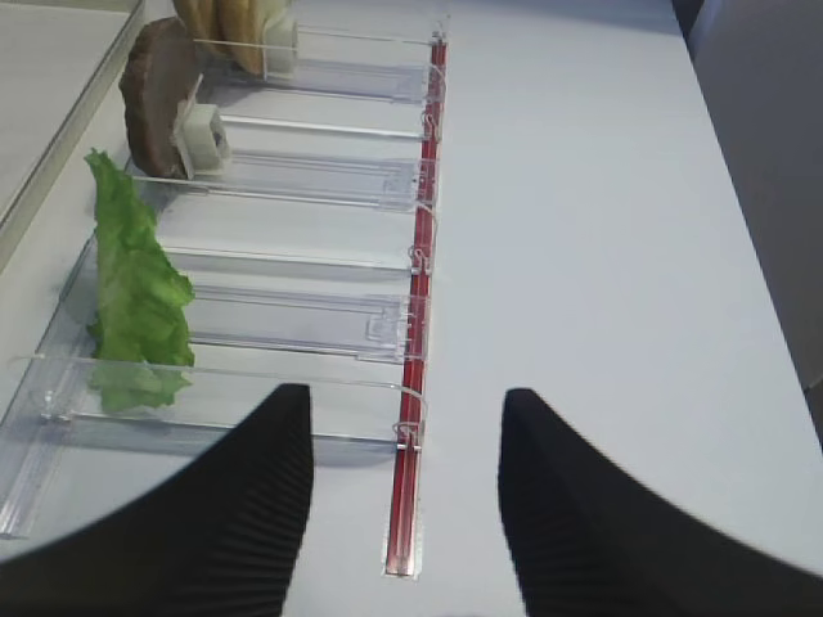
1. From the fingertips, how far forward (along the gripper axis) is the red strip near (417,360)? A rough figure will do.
0.19 meters
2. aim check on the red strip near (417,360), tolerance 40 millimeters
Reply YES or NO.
NO
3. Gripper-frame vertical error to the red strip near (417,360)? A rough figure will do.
0.09 meters down
